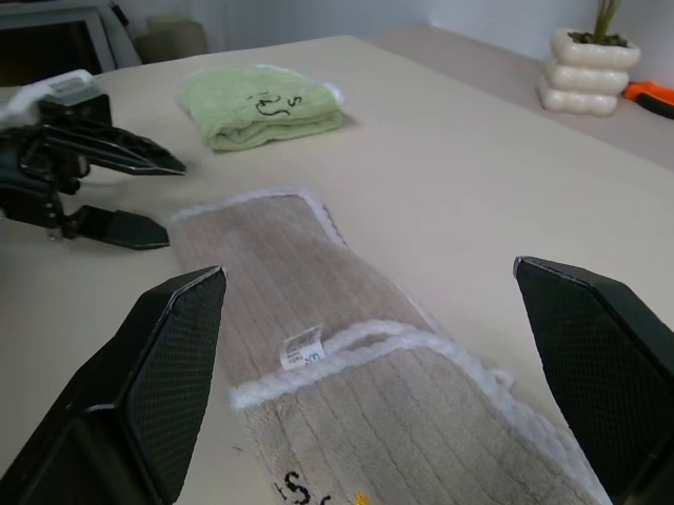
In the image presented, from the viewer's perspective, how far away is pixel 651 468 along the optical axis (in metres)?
0.061

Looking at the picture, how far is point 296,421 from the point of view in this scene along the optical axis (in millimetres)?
200

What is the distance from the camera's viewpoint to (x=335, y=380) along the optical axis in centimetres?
21.1

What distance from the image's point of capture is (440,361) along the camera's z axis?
0.721ft

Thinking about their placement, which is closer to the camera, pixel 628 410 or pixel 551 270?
pixel 628 410

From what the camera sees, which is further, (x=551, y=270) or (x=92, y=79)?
(x=92, y=79)

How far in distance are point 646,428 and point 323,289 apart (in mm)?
207

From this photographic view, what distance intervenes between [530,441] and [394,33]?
2.642 feet

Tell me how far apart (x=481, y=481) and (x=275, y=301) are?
5.61 inches

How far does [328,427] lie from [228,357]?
0.070 metres

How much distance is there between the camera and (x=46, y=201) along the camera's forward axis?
25.7 centimetres

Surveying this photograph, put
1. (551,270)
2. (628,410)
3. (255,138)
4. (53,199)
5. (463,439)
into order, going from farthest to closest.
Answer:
(255,138), (53,199), (463,439), (551,270), (628,410)

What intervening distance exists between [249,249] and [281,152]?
169 mm

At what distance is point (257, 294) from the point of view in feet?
0.850

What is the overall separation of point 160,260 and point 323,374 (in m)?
0.151

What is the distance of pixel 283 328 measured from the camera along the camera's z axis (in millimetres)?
238

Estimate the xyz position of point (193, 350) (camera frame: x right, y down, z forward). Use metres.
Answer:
(-0.026, 0.018, 0.078)

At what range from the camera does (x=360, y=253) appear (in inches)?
11.66

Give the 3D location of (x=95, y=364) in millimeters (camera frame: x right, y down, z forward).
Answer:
(-35, 16, 61)

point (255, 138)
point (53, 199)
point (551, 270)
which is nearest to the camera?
point (551, 270)

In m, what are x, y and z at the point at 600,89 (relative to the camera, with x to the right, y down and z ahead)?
(0.337, -0.206, 0.518)

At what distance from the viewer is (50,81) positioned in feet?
0.956
